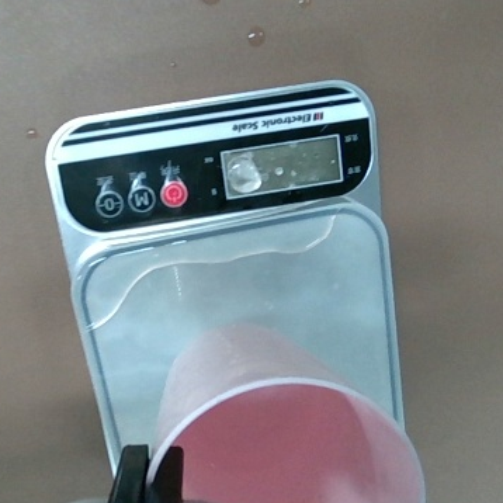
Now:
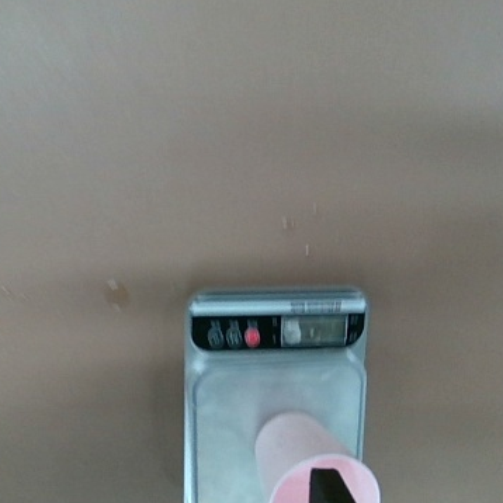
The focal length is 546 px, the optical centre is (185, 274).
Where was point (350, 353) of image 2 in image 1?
[353, 200]
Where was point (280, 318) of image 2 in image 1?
[218, 154]
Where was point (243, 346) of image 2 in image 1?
[160, 210]
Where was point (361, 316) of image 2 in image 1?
[363, 132]
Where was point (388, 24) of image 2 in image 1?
out of view
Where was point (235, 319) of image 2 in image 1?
[138, 168]
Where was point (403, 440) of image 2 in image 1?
[468, 346]
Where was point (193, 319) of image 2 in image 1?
[63, 178]
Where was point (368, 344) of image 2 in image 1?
[386, 191]
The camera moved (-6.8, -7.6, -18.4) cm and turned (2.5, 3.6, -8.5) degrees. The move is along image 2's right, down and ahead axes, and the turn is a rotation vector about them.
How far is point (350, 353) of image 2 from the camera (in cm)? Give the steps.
Same point in image 1: (353, 200)
Lens distortion: small
Corrected for the turn = (353, 200) rotated by (-2.5, -3.6, 8.5) degrees = (323, 248)
Parallax in y = 248 - 353 = -105 px
Pixels from centre = 248 - 274 = -26 px
Depth = (focal length · move down - pixels from centre · move ahead) / parallax = (546 · (-7.6) - (-26) · (-18.4)) / (-105) = (-4149.6 - 478.4) / (-105) = -4628 / (-105) = 44.1 cm
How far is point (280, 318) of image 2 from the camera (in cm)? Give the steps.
Same point in image 1: (218, 154)
Lens distortion: small
Corrected for the turn = (218, 154) rotated by (-2.5, -3.6, 8.5) degrees = (199, 183)
Parallax in y = 183 - 318 = -135 px
Pixels from centre = 183 - 274 = -91 px
Depth = (focal length · move down - pixels from centre · move ahead) / parallax = (546 · (-7.6) - (-91) · (-18.4)) / (-135) = (-4149.6 - 1674.4) / (-135) = -5824 / (-135) = 43.1 cm
